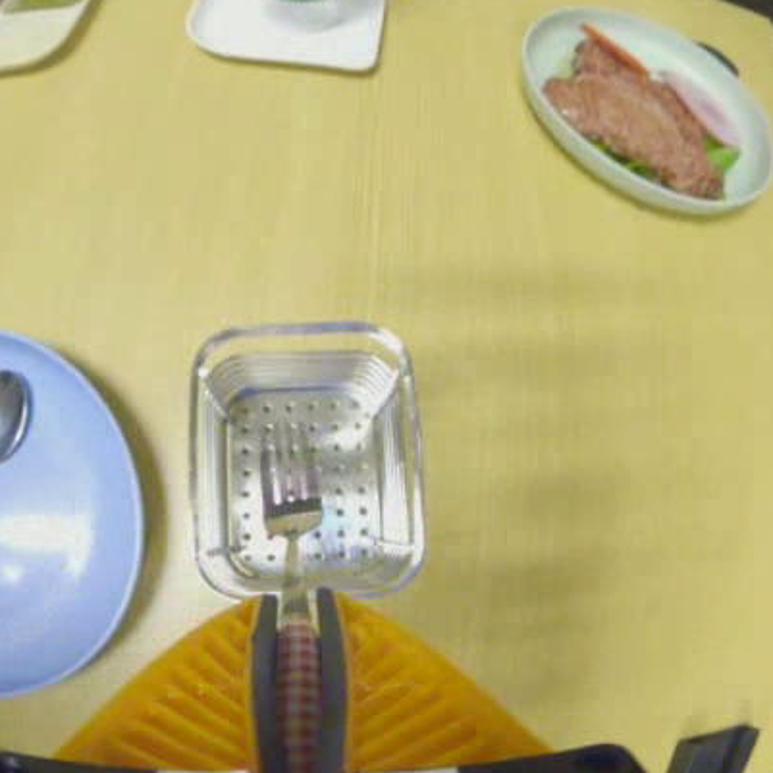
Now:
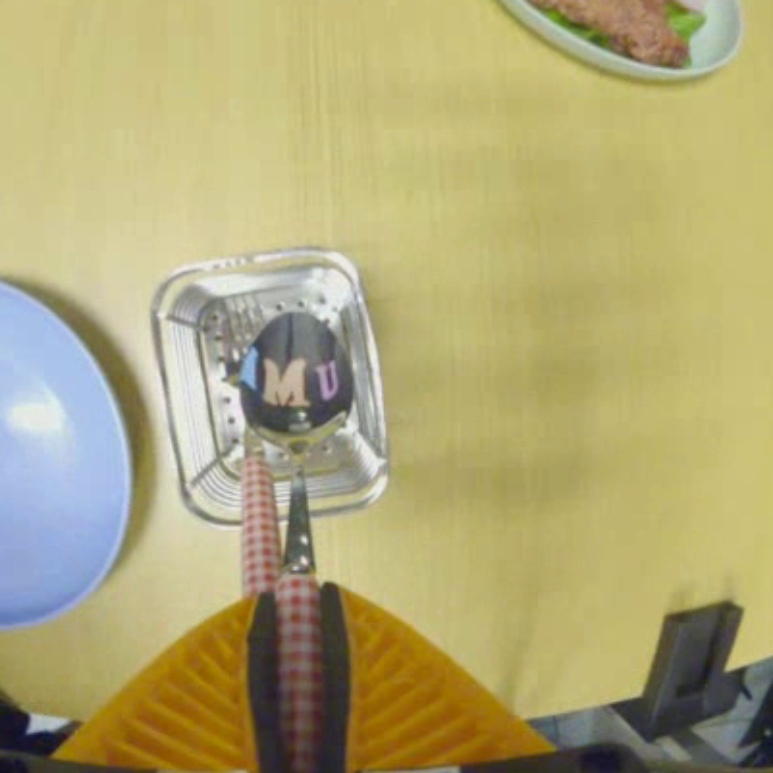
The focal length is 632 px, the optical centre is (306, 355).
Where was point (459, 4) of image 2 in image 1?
[510, 131]
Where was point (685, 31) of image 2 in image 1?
[721, 165]
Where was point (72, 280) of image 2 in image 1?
[106, 353]
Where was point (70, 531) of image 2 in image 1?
[64, 601]
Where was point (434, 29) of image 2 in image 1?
[486, 153]
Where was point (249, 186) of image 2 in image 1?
[297, 284]
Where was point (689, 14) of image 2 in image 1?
[725, 148]
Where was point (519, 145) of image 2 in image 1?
[559, 267]
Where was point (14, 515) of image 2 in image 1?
[0, 584]
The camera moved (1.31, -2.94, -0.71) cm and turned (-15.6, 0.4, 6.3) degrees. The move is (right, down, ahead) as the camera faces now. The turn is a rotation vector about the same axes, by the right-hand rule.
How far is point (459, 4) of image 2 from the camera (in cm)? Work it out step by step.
In image 1: (510, 131)
Lens distortion: too large to triangulate
Depth ≈ 31.9 cm
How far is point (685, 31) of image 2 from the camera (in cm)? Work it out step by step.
In image 1: (721, 165)
Lens distortion: too large to triangulate
Depth ≈ 29.2 cm
